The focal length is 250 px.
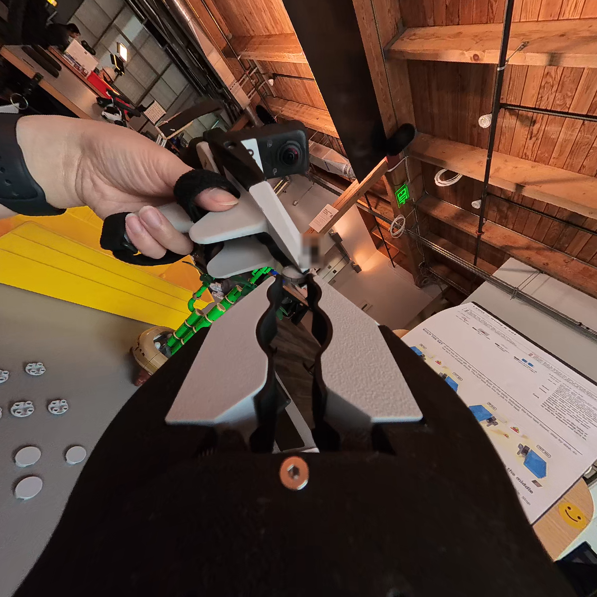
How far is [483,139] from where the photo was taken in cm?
288.8

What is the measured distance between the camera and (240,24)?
4.83 meters

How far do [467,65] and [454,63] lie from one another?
14.4cm

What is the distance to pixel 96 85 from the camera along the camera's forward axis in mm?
2811

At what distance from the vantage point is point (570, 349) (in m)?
3.34

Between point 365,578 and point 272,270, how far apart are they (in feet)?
1.61

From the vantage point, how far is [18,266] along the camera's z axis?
1.014 feet

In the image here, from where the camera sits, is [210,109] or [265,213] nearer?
[265,213]

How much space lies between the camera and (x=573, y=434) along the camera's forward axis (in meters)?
0.36

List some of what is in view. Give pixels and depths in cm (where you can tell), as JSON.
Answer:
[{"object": "printed sheet", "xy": [516, 404], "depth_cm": 39.2}, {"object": "green bamboo model", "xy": [200, 323]}]

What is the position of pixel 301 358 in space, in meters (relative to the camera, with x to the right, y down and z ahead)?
(0.043, 0.873, 3.674)

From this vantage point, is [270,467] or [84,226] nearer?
[270,467]

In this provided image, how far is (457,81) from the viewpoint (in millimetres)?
2596

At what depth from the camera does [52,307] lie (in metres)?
0.34

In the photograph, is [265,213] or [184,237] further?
[184,237]

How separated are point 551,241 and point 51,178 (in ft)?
15.41

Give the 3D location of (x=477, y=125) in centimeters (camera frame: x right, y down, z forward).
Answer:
(201.2, -194.2, 281.7)

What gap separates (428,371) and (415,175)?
4876mm
